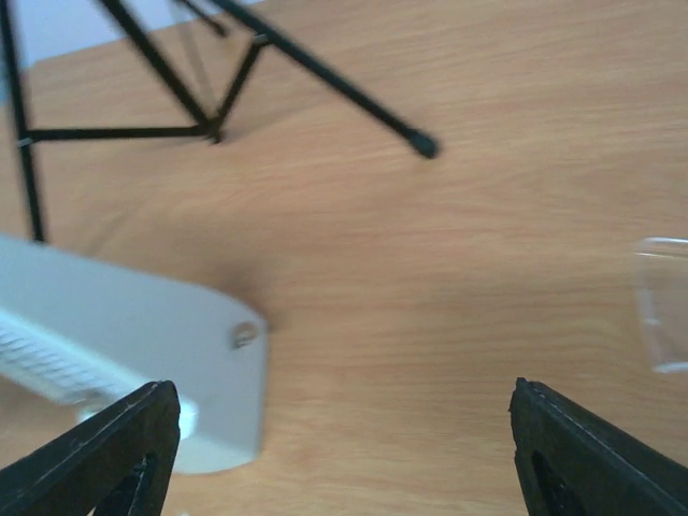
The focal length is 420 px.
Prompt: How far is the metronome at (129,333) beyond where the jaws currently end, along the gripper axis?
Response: 9.6cm

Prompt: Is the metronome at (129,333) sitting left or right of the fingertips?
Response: left

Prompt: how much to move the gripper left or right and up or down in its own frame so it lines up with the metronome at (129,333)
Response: left by 10.5cm; down by 5.2cm

